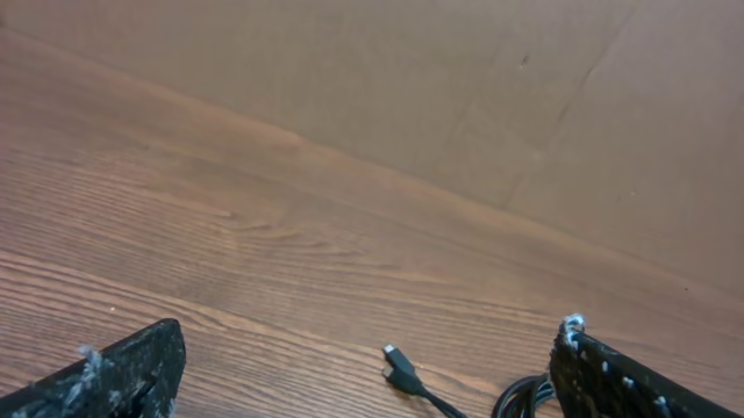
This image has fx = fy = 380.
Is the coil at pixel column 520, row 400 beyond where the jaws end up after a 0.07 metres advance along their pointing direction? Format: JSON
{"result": true}

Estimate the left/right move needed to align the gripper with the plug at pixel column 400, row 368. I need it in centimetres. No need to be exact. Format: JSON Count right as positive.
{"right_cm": 2}

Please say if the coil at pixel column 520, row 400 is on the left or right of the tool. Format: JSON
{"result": "right"}

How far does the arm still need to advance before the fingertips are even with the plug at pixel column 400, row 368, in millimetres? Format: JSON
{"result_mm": 138}

